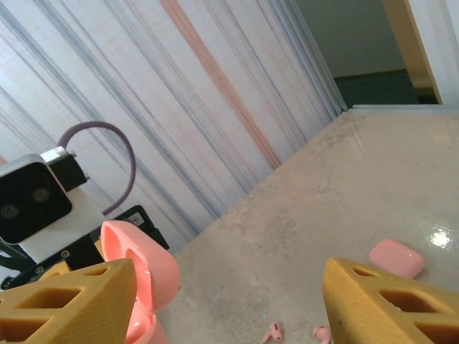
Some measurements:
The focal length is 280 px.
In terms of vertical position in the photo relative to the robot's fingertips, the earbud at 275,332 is further down.
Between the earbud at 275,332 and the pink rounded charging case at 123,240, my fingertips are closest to the pink rounded charging case.
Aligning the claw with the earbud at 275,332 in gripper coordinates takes 2.4 inches right and 11.4 inches down.
